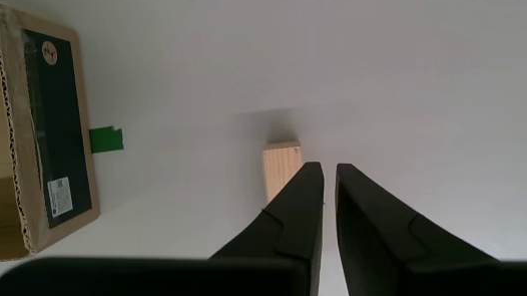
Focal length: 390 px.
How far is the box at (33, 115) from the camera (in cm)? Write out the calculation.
Actual size ≈ 19.5 cm
Opposite edges: (33, 16), (33, 252)
Size in pixels = 252 − 16 = 236 px
Depth = focal length × actual size ÷ size in pixels = 390 × 19.5 ÷ 236 = 32.2 cm
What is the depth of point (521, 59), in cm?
41.4
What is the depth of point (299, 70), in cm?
41.2
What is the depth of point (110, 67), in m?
0.409
